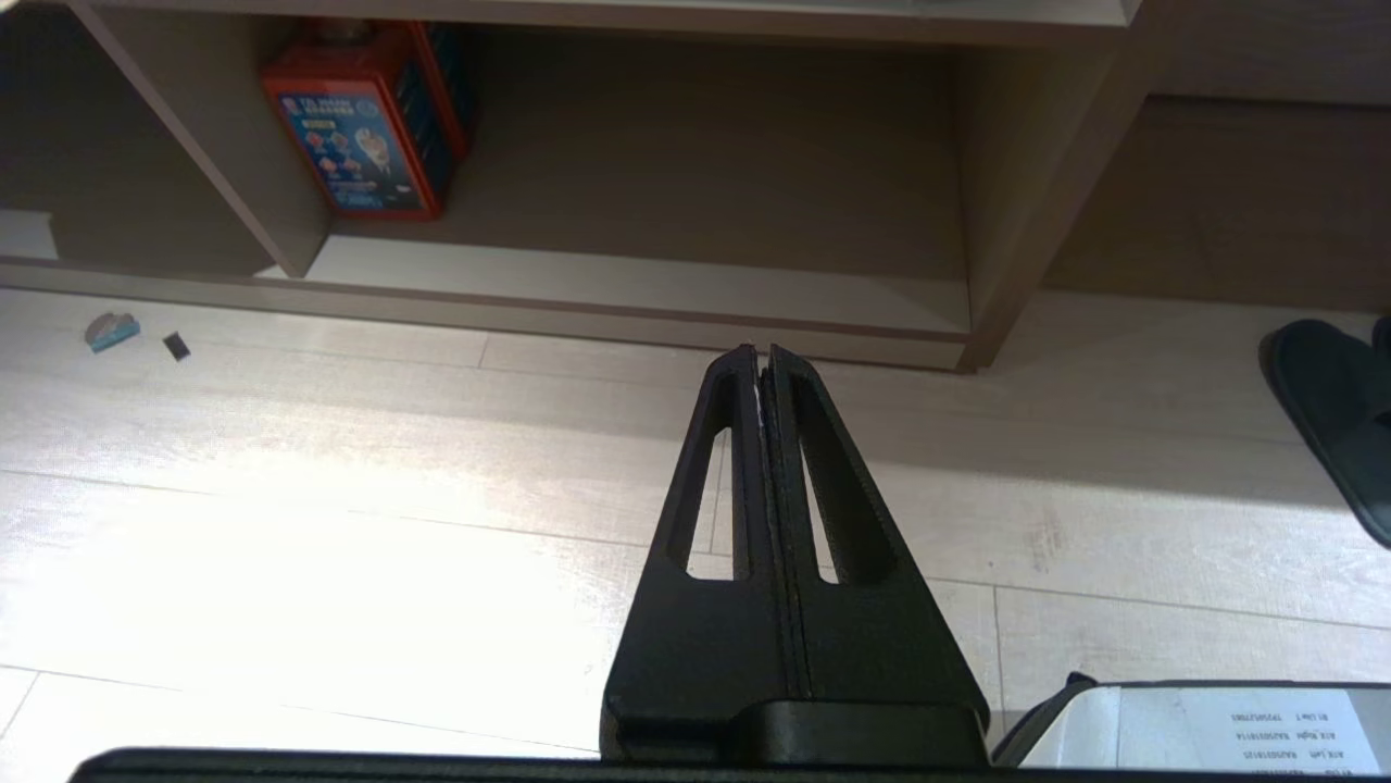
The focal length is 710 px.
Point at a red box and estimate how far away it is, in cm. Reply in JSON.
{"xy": [350, 90], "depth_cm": 73.2}
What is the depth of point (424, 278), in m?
0.834
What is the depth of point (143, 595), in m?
0.724
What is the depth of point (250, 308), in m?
0.900
